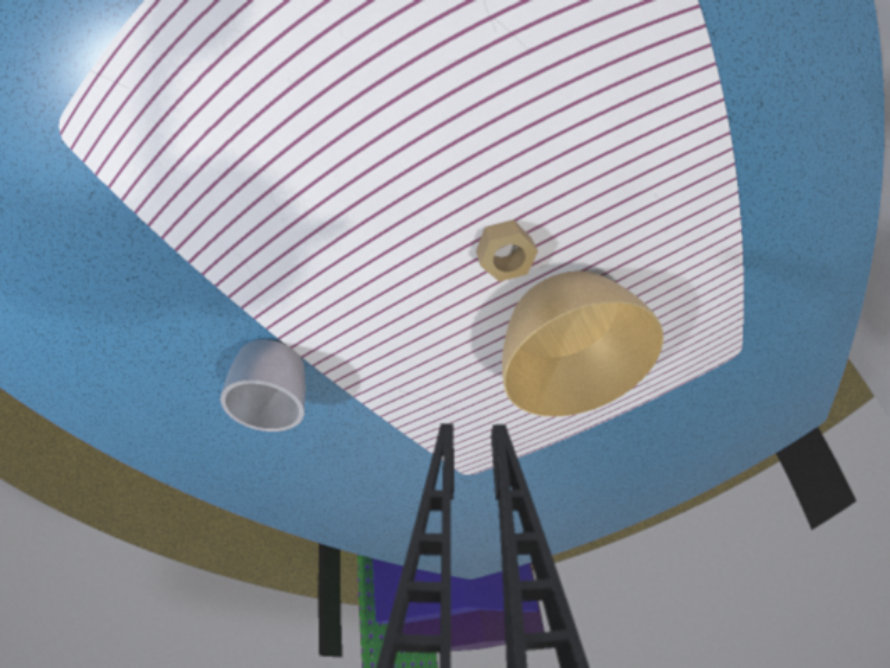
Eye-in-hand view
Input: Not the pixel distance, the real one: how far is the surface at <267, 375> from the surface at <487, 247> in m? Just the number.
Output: 0.169
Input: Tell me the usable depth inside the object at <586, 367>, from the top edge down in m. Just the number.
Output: 0.049
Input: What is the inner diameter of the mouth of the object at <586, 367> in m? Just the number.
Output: 0.116
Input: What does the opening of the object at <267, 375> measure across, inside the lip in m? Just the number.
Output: 0.057
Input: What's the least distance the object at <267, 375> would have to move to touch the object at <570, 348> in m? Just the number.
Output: 0.143
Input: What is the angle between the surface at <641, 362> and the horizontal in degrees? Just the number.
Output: 81
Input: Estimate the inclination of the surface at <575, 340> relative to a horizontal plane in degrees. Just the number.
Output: 0
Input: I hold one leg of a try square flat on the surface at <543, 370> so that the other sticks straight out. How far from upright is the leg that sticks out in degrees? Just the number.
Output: 67
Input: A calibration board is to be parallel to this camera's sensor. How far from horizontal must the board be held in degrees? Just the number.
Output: 45
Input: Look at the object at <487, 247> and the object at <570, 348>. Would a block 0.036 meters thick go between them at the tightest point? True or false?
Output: false
